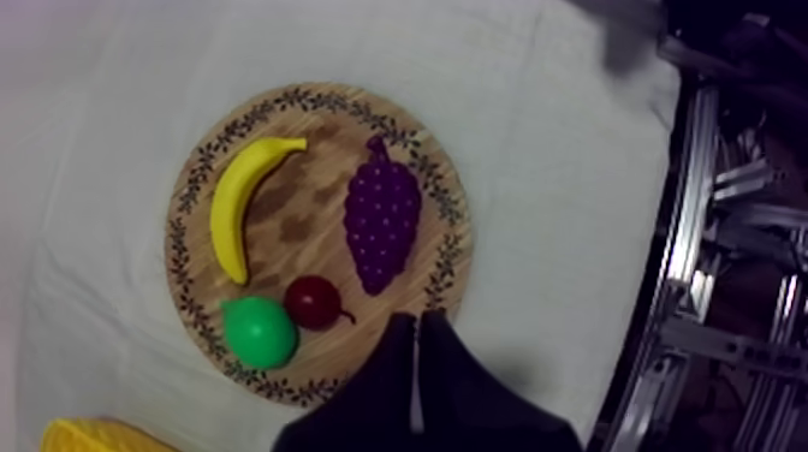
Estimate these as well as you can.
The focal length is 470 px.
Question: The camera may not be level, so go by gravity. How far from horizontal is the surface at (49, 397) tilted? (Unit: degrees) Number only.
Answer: 0

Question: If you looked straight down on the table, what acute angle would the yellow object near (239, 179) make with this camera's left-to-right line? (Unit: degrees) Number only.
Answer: 67

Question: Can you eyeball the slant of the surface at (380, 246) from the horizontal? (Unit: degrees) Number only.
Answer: 26

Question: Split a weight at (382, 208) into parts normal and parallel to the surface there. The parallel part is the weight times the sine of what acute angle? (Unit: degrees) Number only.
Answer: 7

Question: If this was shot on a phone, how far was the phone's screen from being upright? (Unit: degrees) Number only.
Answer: 81

